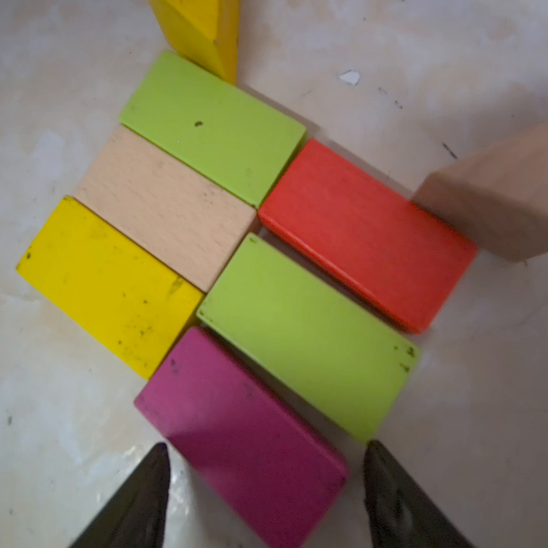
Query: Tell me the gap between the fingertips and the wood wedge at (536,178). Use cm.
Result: 10.1 centimetres
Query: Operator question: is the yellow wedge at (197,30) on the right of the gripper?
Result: no
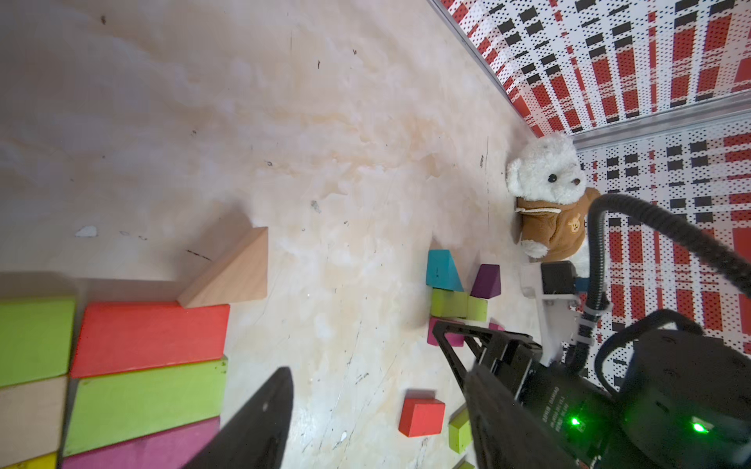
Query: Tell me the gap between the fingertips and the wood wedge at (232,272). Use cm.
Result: 10.0 centimetres
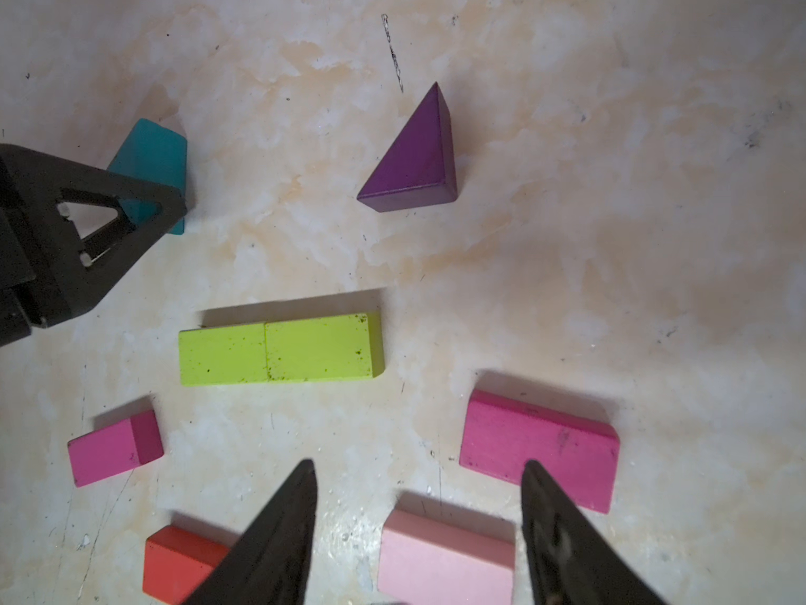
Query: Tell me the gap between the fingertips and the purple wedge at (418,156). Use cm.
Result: 11.5 centimetres
